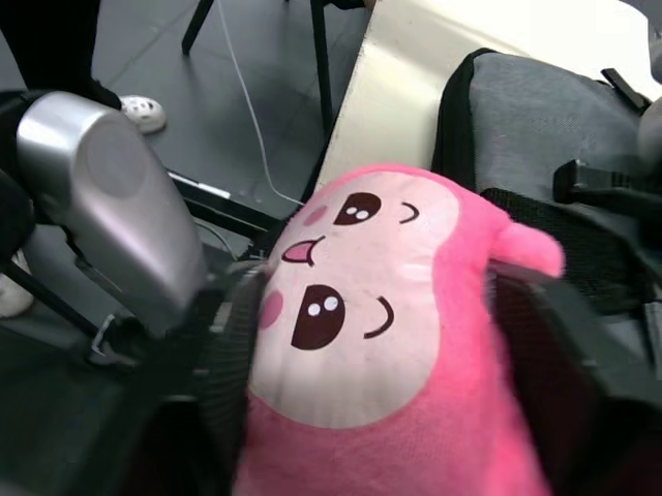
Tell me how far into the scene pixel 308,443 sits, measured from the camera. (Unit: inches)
2.6

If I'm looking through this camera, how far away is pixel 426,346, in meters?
0.069

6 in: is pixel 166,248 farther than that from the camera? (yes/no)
Yes.

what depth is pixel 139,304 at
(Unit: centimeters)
39.7

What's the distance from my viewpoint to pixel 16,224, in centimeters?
24.0

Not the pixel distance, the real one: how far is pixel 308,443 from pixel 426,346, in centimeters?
2.5

